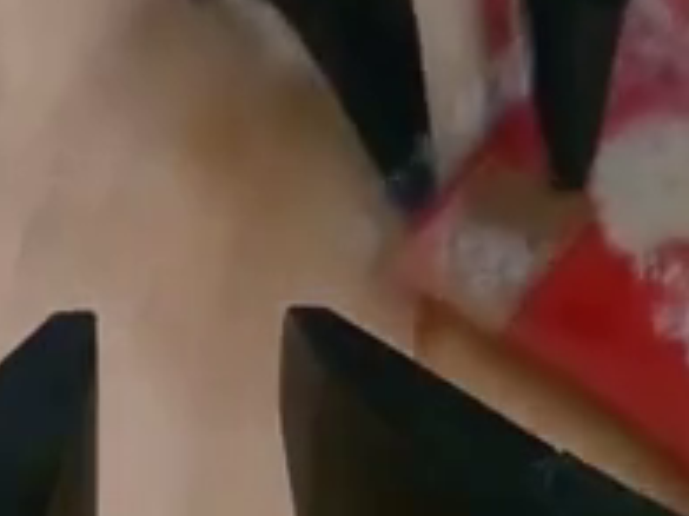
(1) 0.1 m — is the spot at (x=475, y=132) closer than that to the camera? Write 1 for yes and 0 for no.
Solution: 0
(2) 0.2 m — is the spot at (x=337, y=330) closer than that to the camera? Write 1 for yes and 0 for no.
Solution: 1
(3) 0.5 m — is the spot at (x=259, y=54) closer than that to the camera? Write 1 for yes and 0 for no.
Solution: 1
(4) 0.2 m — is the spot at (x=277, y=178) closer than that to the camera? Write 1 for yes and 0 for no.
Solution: 0
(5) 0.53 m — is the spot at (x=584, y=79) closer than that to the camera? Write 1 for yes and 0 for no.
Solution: 1
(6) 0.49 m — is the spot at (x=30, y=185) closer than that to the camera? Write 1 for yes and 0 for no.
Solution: 1
